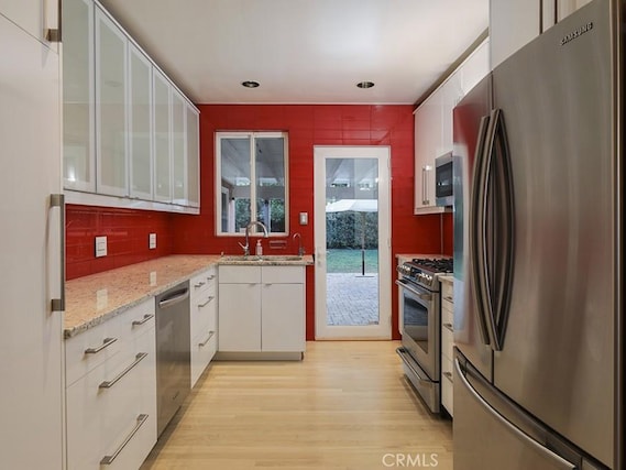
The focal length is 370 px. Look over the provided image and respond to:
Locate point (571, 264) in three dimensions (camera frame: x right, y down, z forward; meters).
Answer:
(0.61, 0.07, 0.90)

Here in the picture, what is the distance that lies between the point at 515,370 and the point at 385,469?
118cm

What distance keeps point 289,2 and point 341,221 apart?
2.29 metres

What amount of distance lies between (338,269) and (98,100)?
109 inches

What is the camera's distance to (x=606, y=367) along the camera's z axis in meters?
0.81

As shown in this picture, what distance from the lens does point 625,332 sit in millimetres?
790

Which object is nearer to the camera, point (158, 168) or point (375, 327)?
point (158, 168)

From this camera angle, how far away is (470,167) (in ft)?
4.59

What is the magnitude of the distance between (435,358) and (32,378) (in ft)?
7.10

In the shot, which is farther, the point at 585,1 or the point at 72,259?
the point at 72,259

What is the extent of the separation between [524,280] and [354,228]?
2.98 metres

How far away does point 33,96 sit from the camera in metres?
1.00

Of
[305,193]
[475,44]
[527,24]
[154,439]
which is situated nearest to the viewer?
[527,24]

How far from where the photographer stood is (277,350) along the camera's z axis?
11.0 feet

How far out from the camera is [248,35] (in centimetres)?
247

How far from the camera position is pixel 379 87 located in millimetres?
3473

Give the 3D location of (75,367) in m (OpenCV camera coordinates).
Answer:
(-0.80, 0.44, 1.21)

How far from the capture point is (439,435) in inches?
88.3

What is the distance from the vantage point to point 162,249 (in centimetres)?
365

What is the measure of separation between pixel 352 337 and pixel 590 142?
11.1 ft

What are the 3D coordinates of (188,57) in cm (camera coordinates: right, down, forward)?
(-95, -135, 278)

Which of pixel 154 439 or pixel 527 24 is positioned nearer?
pixel 527 24

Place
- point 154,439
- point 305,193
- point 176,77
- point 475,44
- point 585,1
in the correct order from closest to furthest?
point 585,1 → point 154,439 → point 475,44 → point 176,77 → point 305,193
